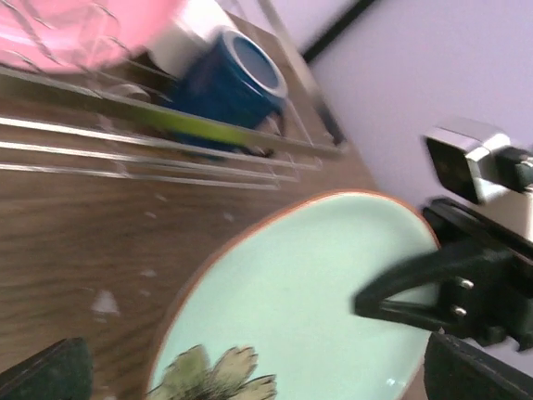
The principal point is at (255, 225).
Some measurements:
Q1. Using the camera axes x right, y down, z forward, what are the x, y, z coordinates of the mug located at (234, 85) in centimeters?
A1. (-1.7, -11.4, 29.5)

